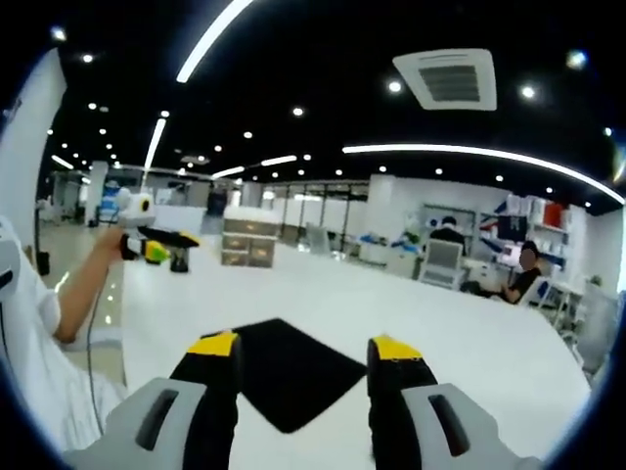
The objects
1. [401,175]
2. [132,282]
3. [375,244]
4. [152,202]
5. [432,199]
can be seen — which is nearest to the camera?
[152,202]

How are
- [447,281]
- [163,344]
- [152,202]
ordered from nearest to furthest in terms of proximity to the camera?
1. [163,344]
2. [152,202]
3. [447,281]

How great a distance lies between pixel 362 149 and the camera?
371.0 cm

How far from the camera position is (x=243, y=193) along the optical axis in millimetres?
5861

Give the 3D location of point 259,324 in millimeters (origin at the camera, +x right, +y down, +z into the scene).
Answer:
(-108, 183, 427)

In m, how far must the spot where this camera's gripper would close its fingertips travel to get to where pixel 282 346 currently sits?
0.280

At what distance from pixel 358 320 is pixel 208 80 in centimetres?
331.9

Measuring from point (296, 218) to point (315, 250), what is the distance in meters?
3.414

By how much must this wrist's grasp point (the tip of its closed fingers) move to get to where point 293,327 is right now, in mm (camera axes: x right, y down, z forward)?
(-43, 136, 311)

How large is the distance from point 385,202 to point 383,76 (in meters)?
3.769

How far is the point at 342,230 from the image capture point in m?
5.704

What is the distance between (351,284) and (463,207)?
4799 mm

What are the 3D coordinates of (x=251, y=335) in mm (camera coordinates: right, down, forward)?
(-114, 188, 379)

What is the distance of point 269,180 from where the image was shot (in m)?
6.170

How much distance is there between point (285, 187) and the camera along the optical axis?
6.252 metres

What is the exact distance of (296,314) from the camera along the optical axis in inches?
19.91

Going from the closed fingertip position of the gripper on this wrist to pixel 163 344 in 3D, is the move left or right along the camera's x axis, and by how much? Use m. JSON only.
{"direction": "left", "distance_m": 0.270}

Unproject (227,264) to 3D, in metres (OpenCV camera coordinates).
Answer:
(-0.338, 0.094, 0.819)

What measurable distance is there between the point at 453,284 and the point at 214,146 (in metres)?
5.968

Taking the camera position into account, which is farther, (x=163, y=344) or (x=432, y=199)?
(x=432, y=199)

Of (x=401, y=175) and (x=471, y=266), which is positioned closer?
(x=471, y=266)

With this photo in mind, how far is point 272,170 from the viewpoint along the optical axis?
6007 mm

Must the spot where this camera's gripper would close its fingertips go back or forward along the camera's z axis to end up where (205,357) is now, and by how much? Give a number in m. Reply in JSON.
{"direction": "back", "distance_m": 0.058}

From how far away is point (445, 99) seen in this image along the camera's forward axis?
1375 mm

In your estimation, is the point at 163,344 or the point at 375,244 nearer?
the point at 163,344

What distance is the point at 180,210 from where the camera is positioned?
1.190 m

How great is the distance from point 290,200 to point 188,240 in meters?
6.077
